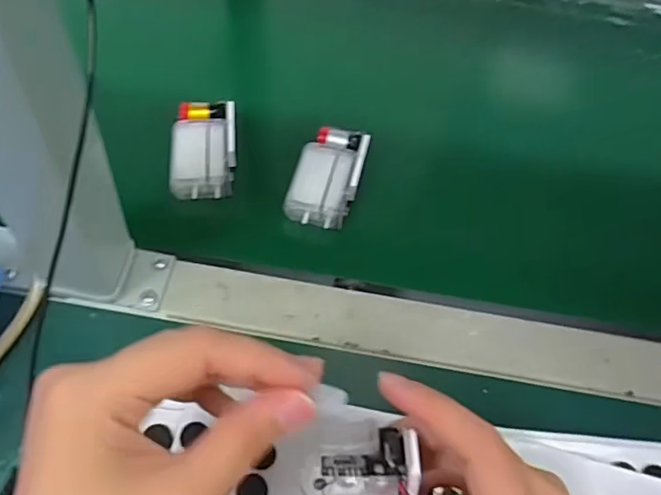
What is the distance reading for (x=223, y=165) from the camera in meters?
0.38

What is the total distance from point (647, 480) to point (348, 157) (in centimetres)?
25.1

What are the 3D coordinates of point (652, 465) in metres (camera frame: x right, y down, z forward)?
(0.164, 0.111, 0.296)

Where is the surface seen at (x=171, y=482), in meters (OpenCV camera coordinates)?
(-0.048, 0.071, 0.169)

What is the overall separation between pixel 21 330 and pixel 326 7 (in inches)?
25.52

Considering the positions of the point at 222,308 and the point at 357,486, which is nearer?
the point at 357,486

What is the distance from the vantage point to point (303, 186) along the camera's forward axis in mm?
378

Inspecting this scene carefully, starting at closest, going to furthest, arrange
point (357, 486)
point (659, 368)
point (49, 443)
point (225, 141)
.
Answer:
point (49, 443) < point (357, 486) < point (659, 368) < point (225, 141)

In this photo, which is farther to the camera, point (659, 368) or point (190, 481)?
point (659, 368)

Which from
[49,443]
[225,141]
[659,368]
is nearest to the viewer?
[49,443]

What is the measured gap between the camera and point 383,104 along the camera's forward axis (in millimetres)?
1066

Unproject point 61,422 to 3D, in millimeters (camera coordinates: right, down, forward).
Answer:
(-79, 51, 162)

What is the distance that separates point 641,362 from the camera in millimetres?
344

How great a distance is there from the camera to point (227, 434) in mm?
177

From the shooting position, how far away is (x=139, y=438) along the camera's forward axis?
0.547 feet

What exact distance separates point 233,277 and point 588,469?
0.718 feet

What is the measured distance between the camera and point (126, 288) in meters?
0.34

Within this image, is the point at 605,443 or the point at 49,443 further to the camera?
the point at 605,443

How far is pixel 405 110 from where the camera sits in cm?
105.4

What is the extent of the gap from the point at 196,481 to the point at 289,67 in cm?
76.5

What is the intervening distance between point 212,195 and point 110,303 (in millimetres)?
98

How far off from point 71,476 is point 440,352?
0.23m

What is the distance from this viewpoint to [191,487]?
17.2cm
